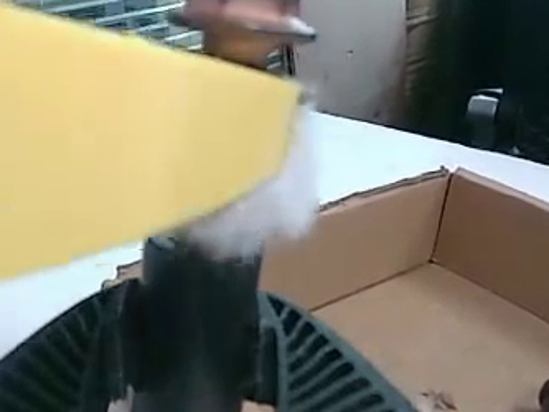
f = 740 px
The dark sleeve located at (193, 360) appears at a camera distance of 0.122 meters.
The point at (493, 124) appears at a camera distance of 0.786 meters.
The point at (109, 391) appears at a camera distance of 0.113 meters.
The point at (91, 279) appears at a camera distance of 0.292 meters.
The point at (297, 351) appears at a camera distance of 0.114 meters.
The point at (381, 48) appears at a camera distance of 1.442 meters.
